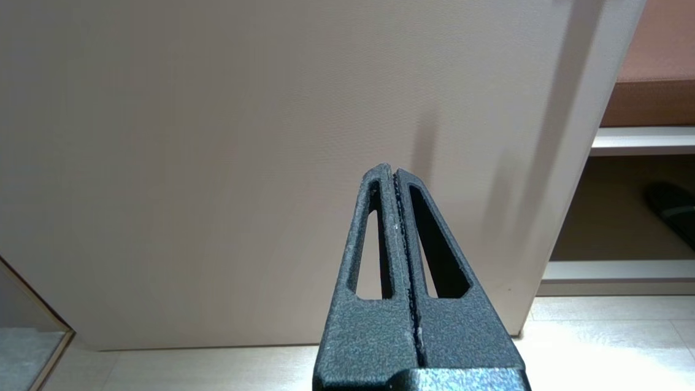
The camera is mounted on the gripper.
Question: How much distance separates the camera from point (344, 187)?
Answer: Approx. 57.6 cm

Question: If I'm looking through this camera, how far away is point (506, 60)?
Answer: Approx. 45.6 cm

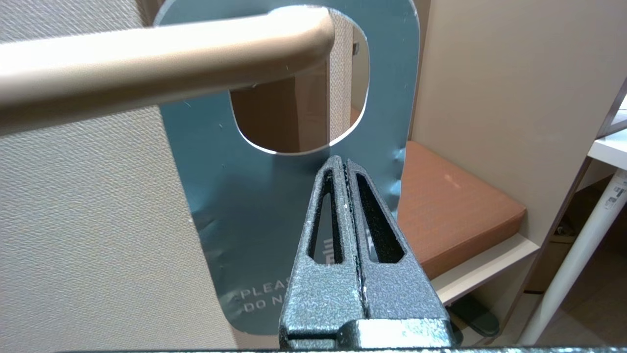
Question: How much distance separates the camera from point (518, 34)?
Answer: Approx. 66.7 cm

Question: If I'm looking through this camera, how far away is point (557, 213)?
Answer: Approx. 72.4 cm

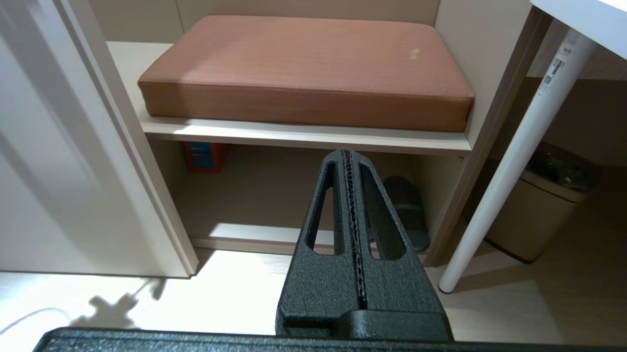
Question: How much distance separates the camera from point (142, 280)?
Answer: Approx. 84.5 cm

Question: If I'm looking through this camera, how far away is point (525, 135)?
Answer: Approx. 49.8 cm

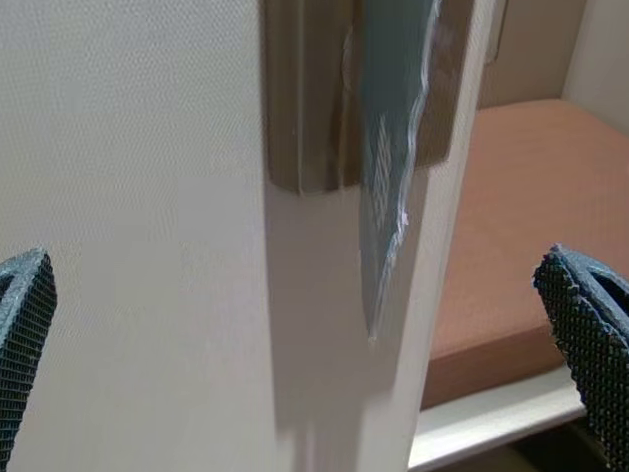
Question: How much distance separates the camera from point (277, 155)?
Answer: Approx. 25.5 cm

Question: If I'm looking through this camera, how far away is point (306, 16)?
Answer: Approx. 22.3 cm

